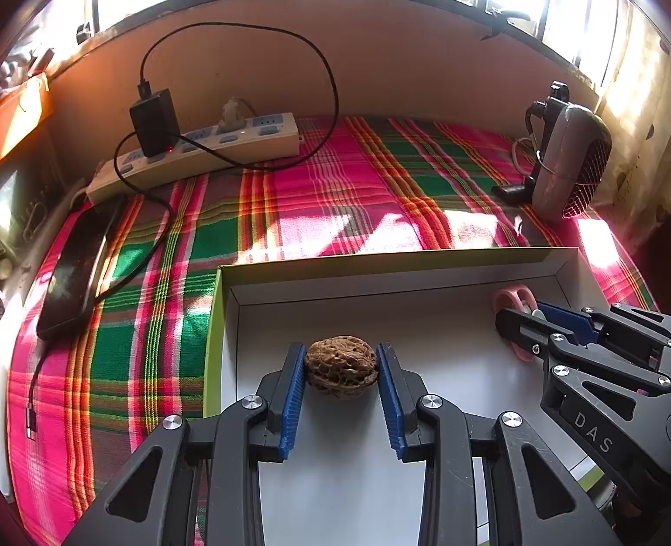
> the depth at the spot at x=431, y=99?
[1] 199 mm
[2] 559 mm
[3] 334 mm
[4] 935 mm
3
> Let me know the depth of the spot at x=275, y=81.
[1] 132 mm
[2] 616 mm
[3] 285 mm
3
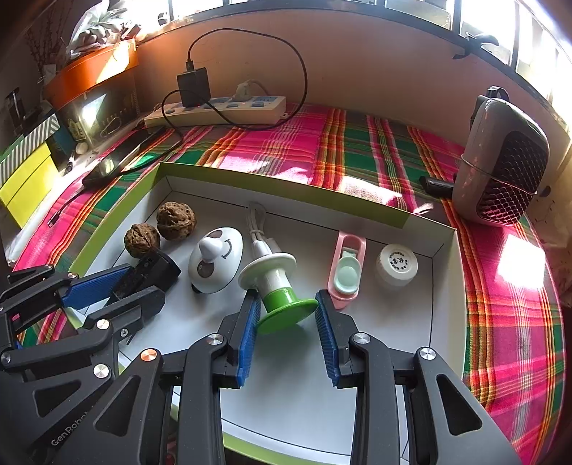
> the depth at the spot at x=331, y=89?
[1] 122 mm
[2] 203 mm
[3] 336 mm
3
> Let me know the depth of the spot at x=155, y=307.
[1] 41 mm
[2] 68 mm
[3] 113 mm
3
